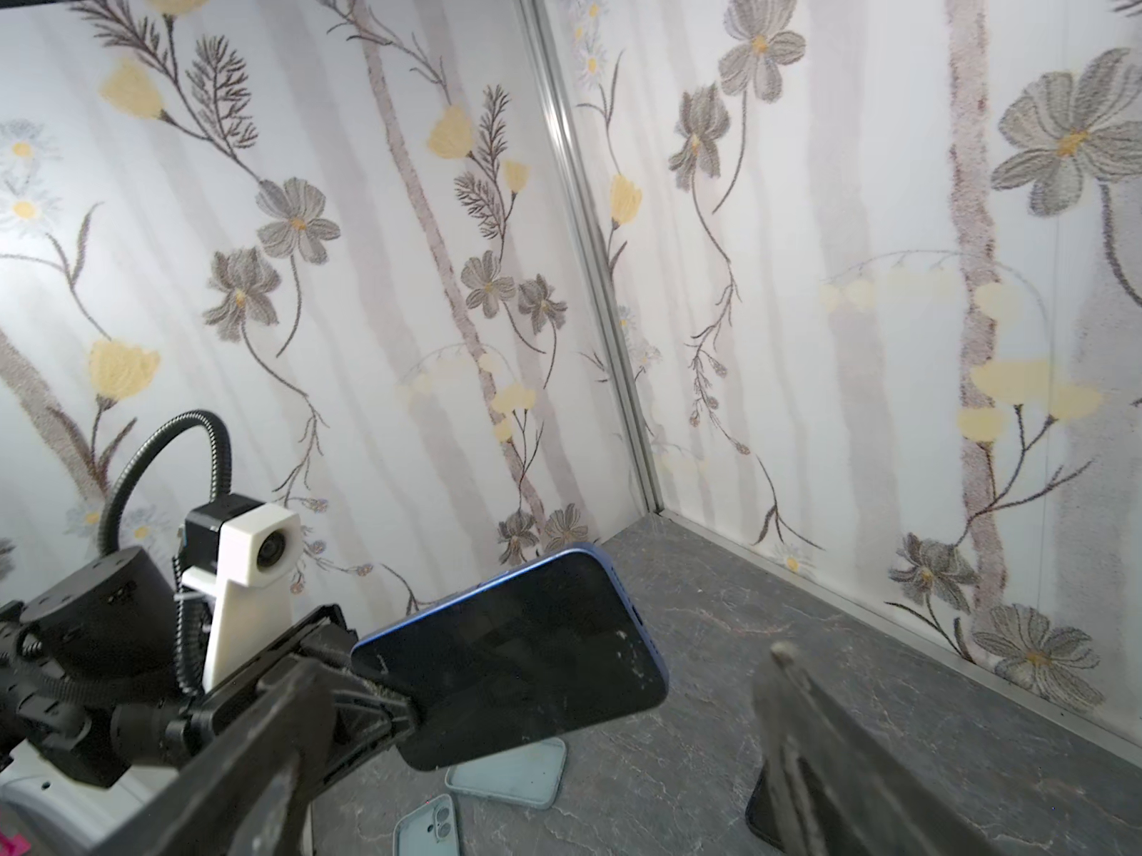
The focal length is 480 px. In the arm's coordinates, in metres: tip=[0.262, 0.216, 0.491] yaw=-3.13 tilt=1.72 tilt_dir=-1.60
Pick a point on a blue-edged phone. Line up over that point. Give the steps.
Blue-edged phone: pixel (529, 661)
Going straight down, the gripper lands: below the picture
Gap right in the picture ≈ -0.026 m
Gap up in the picture ≈ 0.099 m
Picture right, in the arm's axes = (cos(yaw), sin(yaw)) = (cos(-3.13), sin(-3.13)) = (-1.000, -0.012)
Picture up, in the arm's axes = (-sin(yaw), cos(yaw)) = (0.012, -1.000)
Move = gap right × picture right + gap up × picture up = -0.026 × (-1.000, -0.012) + 0.099 × (0.012, -1.000) = (0.027, -0.099) m
Target = tip + move = (0.262, 0.216) + (0.027, -0.099) = (0.289, 0.117) m
Length of the move = √(0.027² + (-0.099)²) = 0.103 m
Lined up to begin with (within 0.02 m)? 0.103 ≥ 0.02, so no
